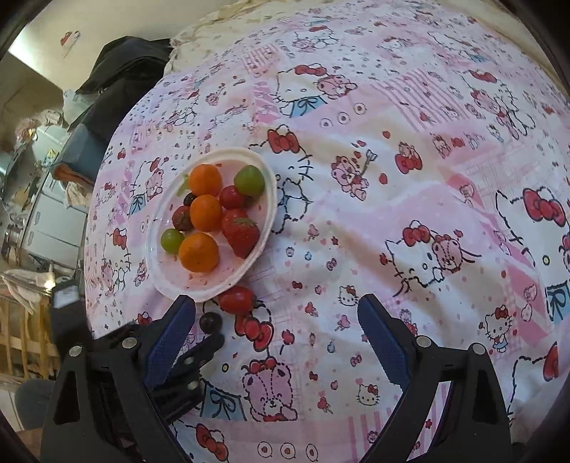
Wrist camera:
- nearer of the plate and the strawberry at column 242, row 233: strawberry
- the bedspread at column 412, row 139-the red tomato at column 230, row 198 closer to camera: bedspread
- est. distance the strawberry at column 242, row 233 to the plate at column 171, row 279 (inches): 4.7
